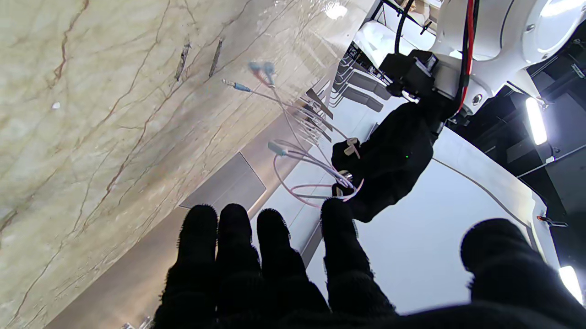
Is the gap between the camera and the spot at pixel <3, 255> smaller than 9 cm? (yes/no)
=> no
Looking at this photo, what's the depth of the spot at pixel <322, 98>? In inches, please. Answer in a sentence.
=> Seen from the camera, the spot at pixel <322, 98> lies at a depth of 43.8 in.
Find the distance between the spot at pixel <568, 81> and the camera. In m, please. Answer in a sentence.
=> Measured from the camera, the spot at pixel <568, 81> is 3.188 m away.
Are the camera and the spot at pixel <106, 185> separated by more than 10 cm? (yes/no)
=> yes
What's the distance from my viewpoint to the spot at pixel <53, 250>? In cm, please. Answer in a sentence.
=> Along the camera's viewing axis, the spot at pixel <53, 250> is 26.4 cm out.
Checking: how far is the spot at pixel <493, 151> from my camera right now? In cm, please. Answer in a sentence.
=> The camera sees the spot at pixel <493, 151> at a depth of 378.2 cm.
